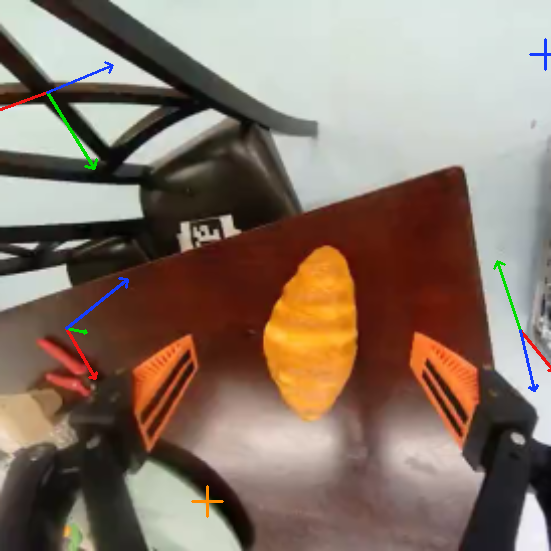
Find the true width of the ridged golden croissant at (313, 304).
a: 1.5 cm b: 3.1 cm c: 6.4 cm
c

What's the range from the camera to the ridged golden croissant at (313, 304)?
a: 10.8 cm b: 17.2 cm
b

